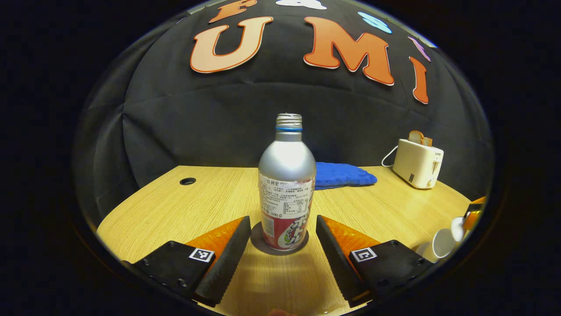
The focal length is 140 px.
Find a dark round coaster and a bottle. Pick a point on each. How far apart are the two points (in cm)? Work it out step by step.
Dark round coaster: at (257, 242), depth ≈ 16.4 cm
Bottle: at (287, 161), depth ≈ 11.3 cm
Gap across the image ≈ 13.3 cm
Depth gap = 16.4 - 11.3 = 5.1 cm
Distance = sqrt(gap across the image^2 + depth gap^2) = sqrt(13.3^2 + 5.1^2) = 14.2 cm
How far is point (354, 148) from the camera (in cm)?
43.6
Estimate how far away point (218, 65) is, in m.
0.28
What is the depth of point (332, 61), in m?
0.29
